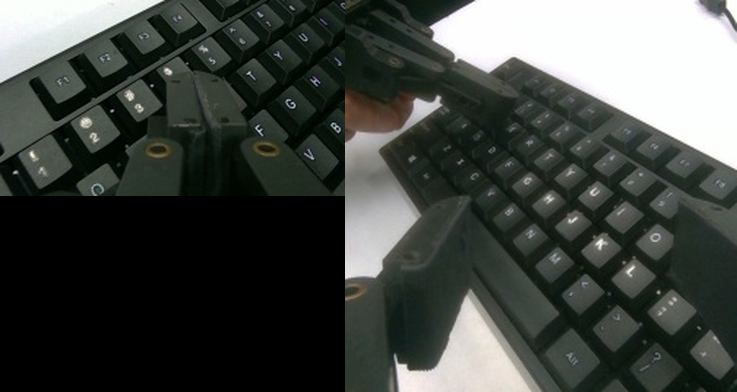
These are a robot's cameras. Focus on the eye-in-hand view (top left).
**Question:** How far is the keyboard @ (331, 39) from the spot at (30, 25)?
1: 20.8cm
2: 10.2cm
3: 29.7cm
4: 14.6cm
**Answer:** 4: 14.6cm

**Question:** If I'm looking through this camera, how far away is the spot at (19, 152)?
1: 3.6cm
2: 6.1cm
3: 10.3cm
**Answer:** 3: 10.3cm

**Question:** How far away from the viewer does the keyboard @ (331, 39) sit?
1: 7.0cm
2: 15.3cm
**Answer:** 2: 15.3cm

**Question:** Determine the distance from the spot at (19, 152) to the spot at (180, 66).
1: 12.6cm
2: 6.6cm
**Answer:** 2: 6.6cm

**Question:** I'd like the distance from the camera to the spot at (30, 25).
1: 26.7cm
2: 8.4cm
3: 15.0cm
4: 4.7cm
**Answer:** 3: 15.0cm

**Question:** How far is the spot at (280, 151) from where the picture was taken?
1: 7.0cm
2: 4.9cm
3: 10.1cm
**Answer:** 1: 7.0cm

**Question:** how far apart the spot at (288, 28) and the spot at (280, 151)
1: 10.2cm
2: 6.5cm
**Answer:** 1: 10.2cm

**Question:** The spot at (187, 60) — depth?
1: 53.9cm
2: 13.5cm
3: 27.0cm
4: 6.8cm
**Answer:** 2: 13.5cm

